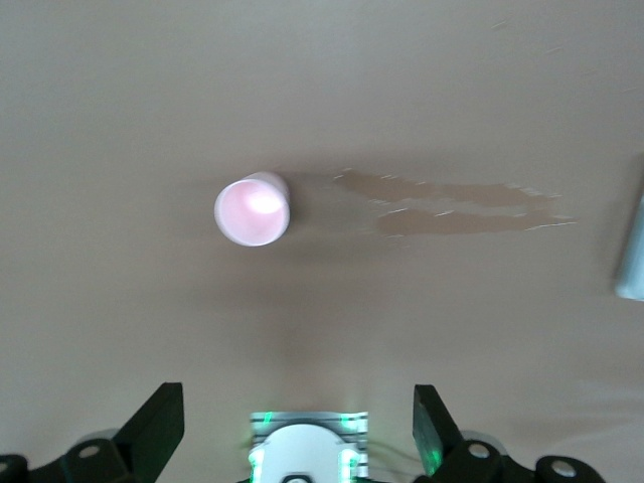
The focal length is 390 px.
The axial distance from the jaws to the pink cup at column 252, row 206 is 34 centimetres.
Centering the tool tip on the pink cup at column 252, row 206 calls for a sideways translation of 8 centimetres to the left.
